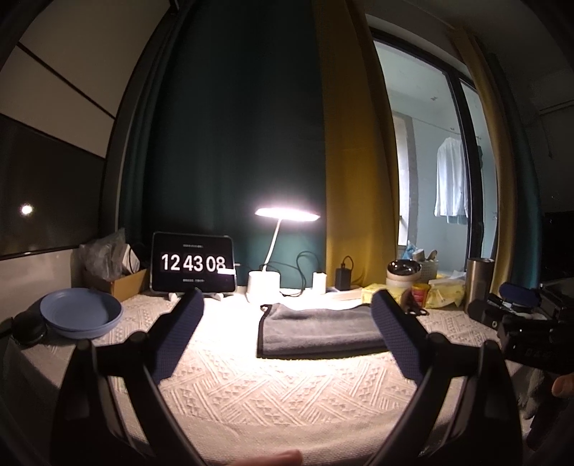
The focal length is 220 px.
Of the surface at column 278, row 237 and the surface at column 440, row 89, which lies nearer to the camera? surface at column 278, row 237
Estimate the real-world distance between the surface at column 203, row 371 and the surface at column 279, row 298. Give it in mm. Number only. 379
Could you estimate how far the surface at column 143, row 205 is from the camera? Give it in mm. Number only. 621
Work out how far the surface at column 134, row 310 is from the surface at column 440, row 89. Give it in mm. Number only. 3464
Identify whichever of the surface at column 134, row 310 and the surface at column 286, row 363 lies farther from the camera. surface at column 134, row 310
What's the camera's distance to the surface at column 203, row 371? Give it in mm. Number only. 257
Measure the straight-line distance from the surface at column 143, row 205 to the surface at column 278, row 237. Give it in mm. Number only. 469
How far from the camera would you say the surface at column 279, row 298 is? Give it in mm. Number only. 622
